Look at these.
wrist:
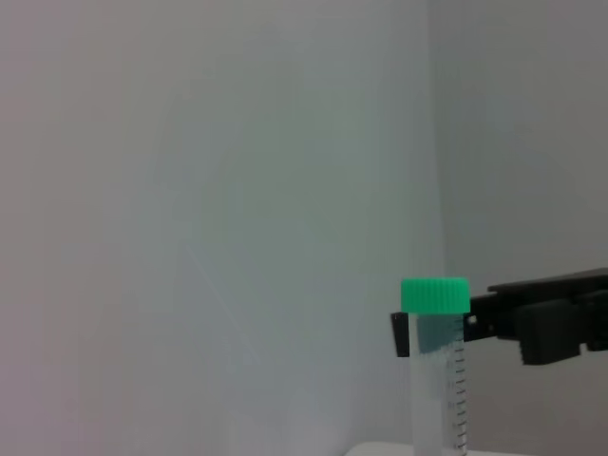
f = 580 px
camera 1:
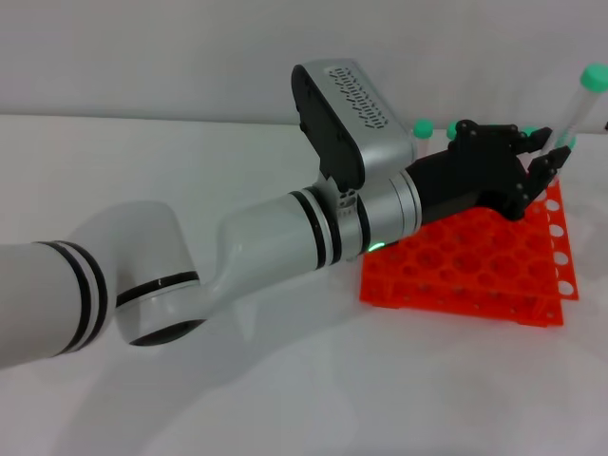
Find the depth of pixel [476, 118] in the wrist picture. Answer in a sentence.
I'd estimate 83.0 cm.
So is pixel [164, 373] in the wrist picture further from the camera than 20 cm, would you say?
Yes.
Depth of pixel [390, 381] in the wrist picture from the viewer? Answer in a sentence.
It's roughly 68.2 cm from the lens.
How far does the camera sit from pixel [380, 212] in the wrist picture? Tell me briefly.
Roughly 68.9 cm from the viewpoint.
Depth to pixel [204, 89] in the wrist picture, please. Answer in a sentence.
I'd say 43.8 cm.
